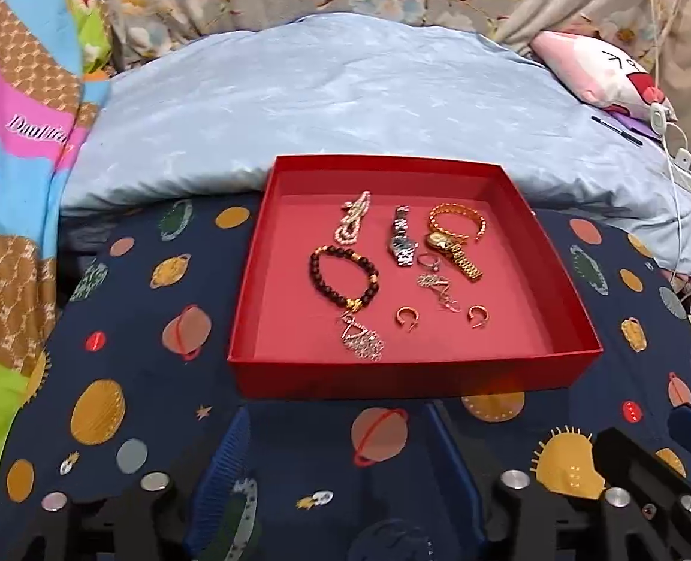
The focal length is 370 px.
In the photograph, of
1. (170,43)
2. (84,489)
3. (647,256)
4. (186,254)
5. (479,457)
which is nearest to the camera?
(479,457)

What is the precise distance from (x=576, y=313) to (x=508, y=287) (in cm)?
7.9

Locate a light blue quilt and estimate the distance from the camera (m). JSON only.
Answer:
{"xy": [364, 102], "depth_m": 0.507}

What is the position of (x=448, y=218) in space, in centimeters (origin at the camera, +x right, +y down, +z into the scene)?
(10.6, -6.5, 36.8)

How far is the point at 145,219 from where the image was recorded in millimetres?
377

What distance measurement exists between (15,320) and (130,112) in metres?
0.408

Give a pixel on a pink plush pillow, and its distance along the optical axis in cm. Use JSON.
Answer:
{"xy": [603, 66], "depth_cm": 67.4}

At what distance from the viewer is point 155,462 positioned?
194 mm

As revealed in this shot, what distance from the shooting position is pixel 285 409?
0.225 metres

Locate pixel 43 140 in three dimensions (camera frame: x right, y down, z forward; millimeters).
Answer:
(-430, -216, 371)

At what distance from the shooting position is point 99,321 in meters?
0.273

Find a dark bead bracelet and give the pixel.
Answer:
(343, 275)

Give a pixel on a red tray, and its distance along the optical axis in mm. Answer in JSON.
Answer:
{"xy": [418, 369], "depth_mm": 202}

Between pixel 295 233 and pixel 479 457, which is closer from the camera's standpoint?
pixel 479 457

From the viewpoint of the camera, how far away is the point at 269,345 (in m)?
0.259

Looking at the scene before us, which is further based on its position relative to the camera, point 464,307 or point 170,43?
point 170,43

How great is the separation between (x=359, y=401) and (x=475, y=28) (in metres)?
1.170

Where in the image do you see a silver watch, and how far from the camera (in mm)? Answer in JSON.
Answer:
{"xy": [403, 236], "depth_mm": 337}

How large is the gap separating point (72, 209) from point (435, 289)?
1.368 feet

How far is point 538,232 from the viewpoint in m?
0.294

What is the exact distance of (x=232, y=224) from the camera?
0.361 m

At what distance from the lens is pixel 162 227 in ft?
1.190
